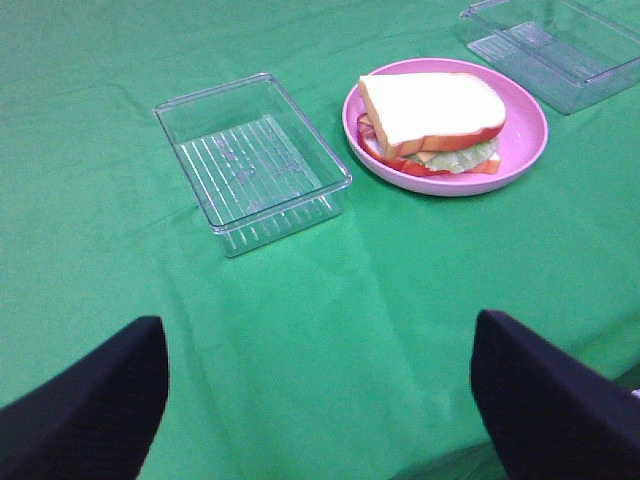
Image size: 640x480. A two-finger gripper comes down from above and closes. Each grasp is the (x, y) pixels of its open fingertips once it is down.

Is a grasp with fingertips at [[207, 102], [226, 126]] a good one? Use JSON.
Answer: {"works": true}

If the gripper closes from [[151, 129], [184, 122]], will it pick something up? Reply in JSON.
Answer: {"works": false, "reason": "finger_hits_object"}

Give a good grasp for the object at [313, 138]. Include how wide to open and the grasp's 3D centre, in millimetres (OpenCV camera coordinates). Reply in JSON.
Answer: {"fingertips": [[158, 165], [194, 157]], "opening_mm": 36, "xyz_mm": [-143, -57, 500]}

